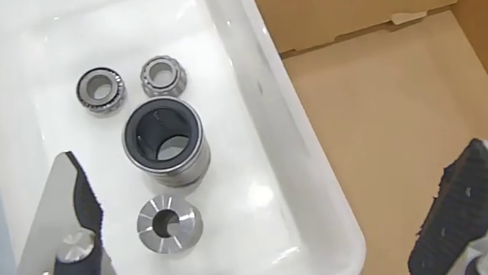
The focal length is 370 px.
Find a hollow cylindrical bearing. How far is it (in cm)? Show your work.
Pixel: (100, 90)
Opposite edges: (77, 91), (125, 91)
Span in pixels = 125 − 77 = 48 px
Physical span ≈ 3.8 cm
Distance = focal length × physical span ÷ span in pixels = 370 × 3.8 ÷ 48 = 29.3 cm
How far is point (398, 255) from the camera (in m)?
0.282
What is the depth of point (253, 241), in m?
0.285
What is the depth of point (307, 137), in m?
0.210
